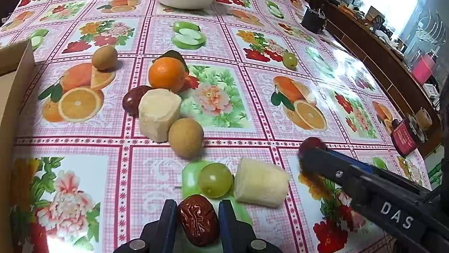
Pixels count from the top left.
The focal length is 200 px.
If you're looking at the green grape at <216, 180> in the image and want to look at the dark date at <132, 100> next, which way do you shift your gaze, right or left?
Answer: Left.
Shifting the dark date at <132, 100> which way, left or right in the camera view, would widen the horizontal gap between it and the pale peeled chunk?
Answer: Left.
